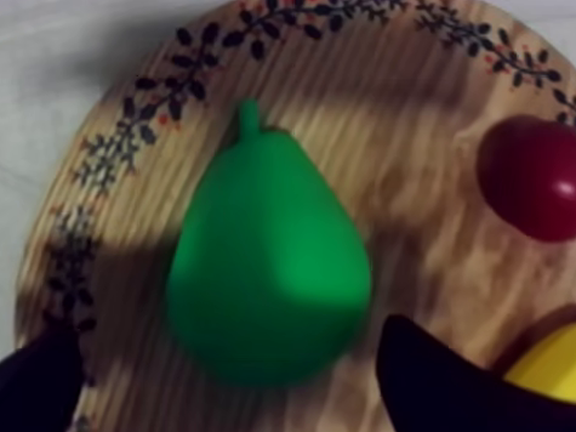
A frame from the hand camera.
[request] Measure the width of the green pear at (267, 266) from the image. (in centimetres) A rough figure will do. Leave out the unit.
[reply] 6
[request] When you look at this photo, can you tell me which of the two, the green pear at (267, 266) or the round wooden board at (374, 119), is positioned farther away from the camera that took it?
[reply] round wooden board
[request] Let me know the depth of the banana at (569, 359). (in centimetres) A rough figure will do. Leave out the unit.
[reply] 15
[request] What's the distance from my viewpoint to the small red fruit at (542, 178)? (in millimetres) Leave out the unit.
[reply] 141
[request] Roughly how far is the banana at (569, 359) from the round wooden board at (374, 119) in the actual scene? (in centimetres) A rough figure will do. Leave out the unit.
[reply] 13
